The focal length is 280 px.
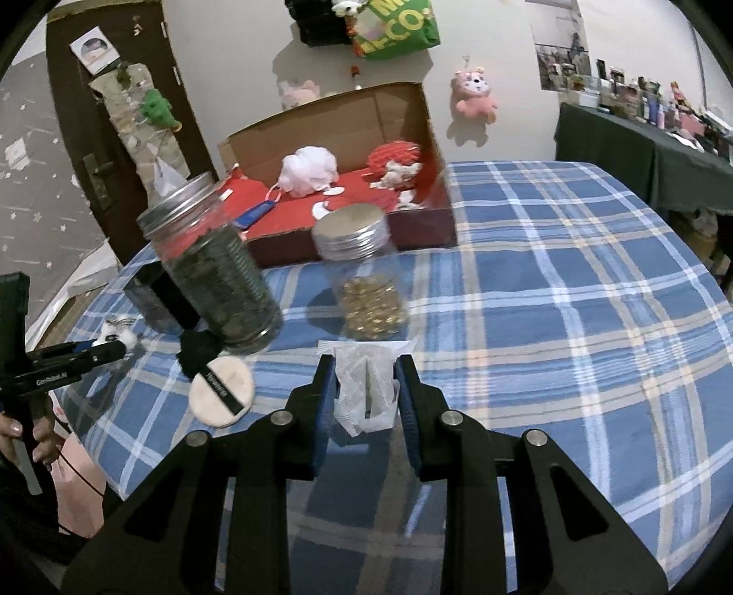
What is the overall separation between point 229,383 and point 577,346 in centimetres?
22.0

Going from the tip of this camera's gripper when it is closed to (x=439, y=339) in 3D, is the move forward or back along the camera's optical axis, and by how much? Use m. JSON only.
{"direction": "forward", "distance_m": 0.039}

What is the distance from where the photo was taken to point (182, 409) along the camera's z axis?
167mm

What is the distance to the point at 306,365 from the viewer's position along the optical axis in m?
0.177

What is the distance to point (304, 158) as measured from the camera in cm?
38.0

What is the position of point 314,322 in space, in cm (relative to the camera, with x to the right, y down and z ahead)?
(-3.7, 2.2, 20.7)

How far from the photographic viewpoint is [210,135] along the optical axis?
125.2cm

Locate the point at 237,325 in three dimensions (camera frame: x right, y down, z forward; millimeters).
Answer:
(-88, 23, 182)

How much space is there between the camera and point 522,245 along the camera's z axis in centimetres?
21.4

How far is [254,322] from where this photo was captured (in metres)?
0.189

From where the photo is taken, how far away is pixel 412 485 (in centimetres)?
10.7

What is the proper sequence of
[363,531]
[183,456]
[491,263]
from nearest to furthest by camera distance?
[183,456] → [363,531] → [491,263]

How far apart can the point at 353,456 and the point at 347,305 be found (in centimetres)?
8.8

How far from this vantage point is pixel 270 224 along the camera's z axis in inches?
14.46

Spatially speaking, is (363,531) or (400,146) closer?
(363,531)

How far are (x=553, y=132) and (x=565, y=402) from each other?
1361 millimetres

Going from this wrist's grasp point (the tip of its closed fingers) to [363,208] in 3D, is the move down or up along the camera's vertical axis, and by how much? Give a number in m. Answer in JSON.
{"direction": "up", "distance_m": 0.083}

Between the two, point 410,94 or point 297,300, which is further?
point 410,94

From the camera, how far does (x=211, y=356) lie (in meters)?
0.184

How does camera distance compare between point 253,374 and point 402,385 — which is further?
point 253,374

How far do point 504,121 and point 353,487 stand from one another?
1.356 meters

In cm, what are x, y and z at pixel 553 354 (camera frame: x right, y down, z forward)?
(10.9, 3.6, 13.5)

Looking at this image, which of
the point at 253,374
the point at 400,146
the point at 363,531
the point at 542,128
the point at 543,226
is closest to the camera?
the point at 363,531

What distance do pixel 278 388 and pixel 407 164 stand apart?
32.4 cm

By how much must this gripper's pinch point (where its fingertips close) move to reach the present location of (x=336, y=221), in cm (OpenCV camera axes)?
(-1.6, -7.5, 2.0)

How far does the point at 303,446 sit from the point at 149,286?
0.717 ft

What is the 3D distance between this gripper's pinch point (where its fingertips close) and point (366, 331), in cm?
5.0
